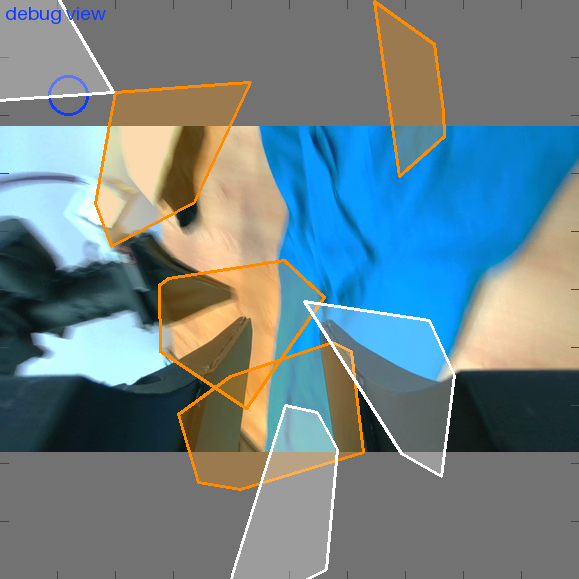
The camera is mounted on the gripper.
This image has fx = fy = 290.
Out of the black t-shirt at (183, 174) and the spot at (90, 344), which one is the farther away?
spot at (90, 344)
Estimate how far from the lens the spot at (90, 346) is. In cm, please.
73.0
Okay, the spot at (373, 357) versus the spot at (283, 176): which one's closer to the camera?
spot at (373, 357)
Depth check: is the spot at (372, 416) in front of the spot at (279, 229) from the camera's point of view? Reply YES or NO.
YES
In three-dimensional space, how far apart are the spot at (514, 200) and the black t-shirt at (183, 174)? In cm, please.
47.9
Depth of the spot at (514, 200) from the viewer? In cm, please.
19.4
